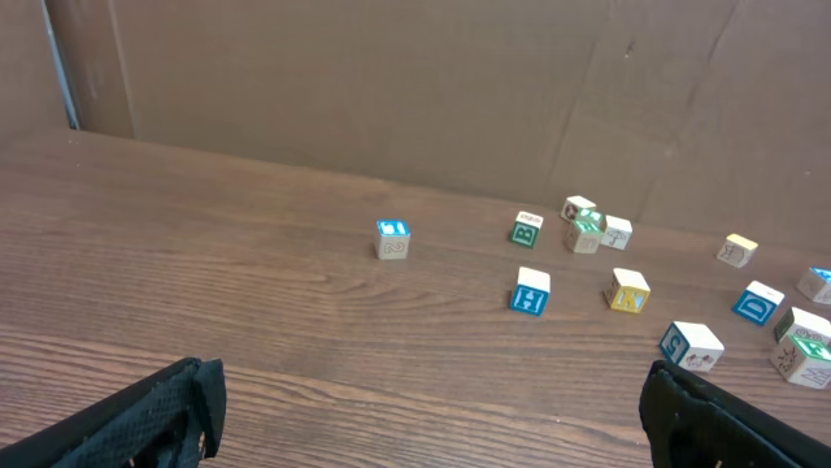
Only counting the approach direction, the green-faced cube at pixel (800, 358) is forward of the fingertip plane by 20.6 centimetres.
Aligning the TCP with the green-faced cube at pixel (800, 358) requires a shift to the right.
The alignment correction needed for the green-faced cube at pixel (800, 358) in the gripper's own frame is 32.9 centimetres to the right and 18.0 centimetres down.
